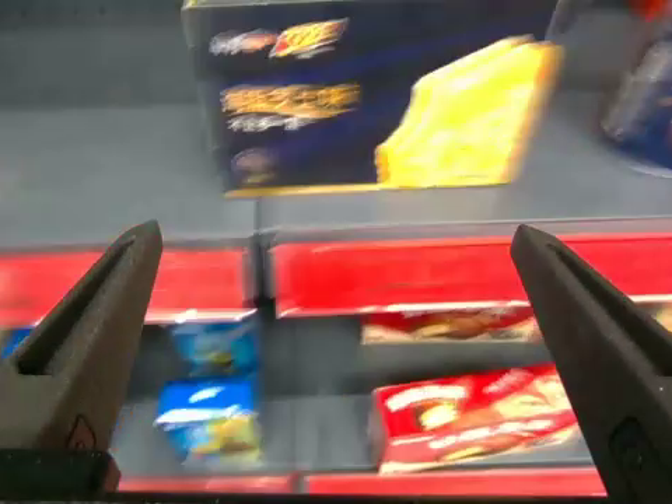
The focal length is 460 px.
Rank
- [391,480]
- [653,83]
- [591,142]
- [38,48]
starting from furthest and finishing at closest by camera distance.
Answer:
1. [391,480]
2. [38,48]
3. [591,142]
4. [653,83]

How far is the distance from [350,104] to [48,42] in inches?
13.08

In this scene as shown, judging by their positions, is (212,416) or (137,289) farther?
(212,416)

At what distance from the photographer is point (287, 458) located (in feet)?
1.803

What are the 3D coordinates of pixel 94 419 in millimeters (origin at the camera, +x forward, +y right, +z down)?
(79, -44, 30)

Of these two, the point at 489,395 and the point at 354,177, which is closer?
the point at 354,177

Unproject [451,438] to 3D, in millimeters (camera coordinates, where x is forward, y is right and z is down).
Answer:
(492, 122, 199)

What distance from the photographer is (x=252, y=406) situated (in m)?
0.473

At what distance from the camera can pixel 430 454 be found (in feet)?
1.684

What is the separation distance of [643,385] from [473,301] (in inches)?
7.13

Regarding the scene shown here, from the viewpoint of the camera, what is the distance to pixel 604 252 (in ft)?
0.821

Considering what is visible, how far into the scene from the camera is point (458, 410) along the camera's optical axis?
19.30 inches

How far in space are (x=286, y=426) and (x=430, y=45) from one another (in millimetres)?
494

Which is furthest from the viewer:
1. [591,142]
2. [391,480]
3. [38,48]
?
[391,480]

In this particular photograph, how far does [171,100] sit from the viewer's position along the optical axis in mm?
330

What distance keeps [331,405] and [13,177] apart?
0.447 meters

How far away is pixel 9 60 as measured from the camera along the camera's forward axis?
14.54 inches

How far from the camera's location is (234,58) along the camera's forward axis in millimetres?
204

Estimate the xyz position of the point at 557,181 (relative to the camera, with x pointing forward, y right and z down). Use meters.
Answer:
(0.273, 0.129, -0.041)

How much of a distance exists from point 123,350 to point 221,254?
0.150m

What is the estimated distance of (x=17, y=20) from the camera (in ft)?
1.363

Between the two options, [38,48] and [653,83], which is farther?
[38,48]

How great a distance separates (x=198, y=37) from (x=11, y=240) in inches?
6.16
